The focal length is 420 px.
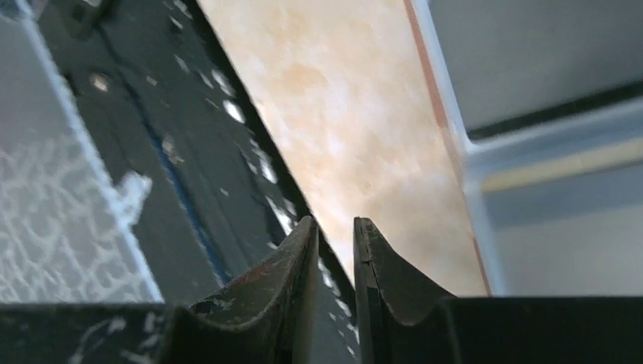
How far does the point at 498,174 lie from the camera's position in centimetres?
13.8

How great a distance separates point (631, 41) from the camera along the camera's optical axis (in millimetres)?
112

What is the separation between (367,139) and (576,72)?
80 mm

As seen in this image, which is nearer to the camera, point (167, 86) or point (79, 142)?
point (167, 86)

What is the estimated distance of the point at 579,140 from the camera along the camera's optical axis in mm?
123

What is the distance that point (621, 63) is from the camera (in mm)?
114

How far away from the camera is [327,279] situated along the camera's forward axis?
0.649 feet

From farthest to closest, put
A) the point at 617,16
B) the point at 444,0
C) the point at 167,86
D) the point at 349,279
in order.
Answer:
1. the point at 167,86
2. the point at 349,279
3. the point at 444,0
4. the point at 617,16

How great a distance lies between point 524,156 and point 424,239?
0.053 metres

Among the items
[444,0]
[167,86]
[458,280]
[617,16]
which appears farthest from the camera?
[167,86]

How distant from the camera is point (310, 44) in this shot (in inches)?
7.13

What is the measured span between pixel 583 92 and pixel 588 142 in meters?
0.015

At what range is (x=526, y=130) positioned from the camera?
132 millimetres

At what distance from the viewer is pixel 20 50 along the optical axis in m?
0.304

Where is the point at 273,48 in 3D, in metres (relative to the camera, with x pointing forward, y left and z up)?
(0.192, 0.022, 0.061)

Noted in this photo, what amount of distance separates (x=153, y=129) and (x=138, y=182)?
0.035 meters

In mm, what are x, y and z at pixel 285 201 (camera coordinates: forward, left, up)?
(203, 17, -9)

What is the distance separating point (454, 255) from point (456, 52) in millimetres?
76

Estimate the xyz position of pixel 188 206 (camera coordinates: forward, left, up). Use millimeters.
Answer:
(237, 72, -13)

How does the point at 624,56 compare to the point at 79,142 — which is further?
the point at 79,142

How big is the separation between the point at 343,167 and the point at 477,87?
0.222 ft

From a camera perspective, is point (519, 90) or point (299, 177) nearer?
point (519, 90)

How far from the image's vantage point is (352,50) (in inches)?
6.72
